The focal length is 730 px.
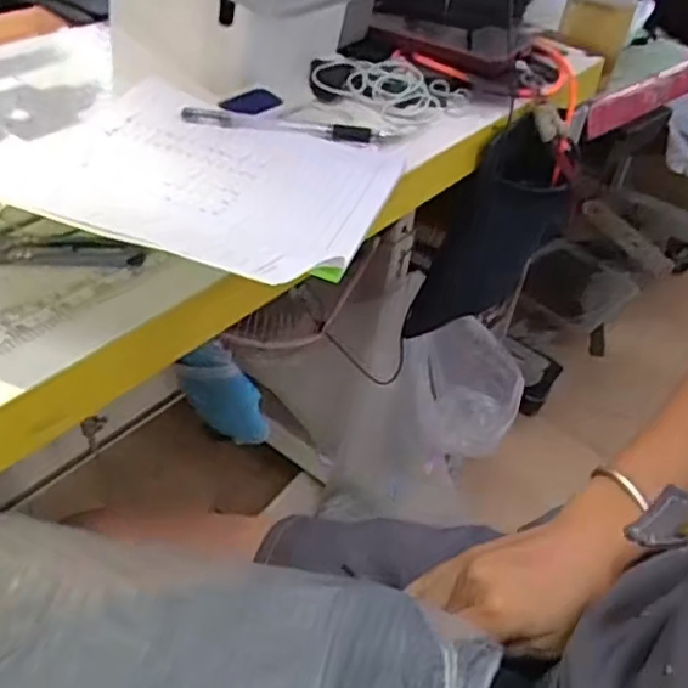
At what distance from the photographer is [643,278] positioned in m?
1.583

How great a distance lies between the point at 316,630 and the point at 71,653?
3.91 inches

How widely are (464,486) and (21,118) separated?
0.909 meters

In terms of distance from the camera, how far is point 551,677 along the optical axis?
0.362 meters

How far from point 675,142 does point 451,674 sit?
0.874m

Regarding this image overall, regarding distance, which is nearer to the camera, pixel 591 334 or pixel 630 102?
pixel 630 102

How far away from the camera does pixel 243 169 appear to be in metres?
0.489

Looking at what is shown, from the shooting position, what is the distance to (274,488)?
3.700 ft

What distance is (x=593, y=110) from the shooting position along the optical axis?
0.755m

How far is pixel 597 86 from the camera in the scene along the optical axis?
0.743m

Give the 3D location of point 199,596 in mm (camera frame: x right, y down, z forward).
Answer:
(-62, 109, 314)

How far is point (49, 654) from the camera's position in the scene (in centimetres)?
27.7

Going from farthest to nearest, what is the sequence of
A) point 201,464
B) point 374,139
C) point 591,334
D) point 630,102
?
point 591,334 > point 201,464 > point 630,102 > point 374,139

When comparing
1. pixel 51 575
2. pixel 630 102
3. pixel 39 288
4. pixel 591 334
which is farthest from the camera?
pixel 591 334

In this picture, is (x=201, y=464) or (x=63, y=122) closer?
(x=63, y=122)

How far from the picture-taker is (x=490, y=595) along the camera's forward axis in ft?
1.192

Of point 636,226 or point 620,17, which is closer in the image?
point 620,17

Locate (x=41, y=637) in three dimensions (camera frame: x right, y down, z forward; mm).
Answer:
(-117, 114, 282)

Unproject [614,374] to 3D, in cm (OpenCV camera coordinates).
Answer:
(54.2, 6.2, 145.4)

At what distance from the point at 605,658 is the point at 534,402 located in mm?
991

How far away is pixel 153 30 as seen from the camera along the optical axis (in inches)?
21.43

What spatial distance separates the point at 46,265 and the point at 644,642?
348mm

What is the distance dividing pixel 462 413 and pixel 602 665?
0.552 meters
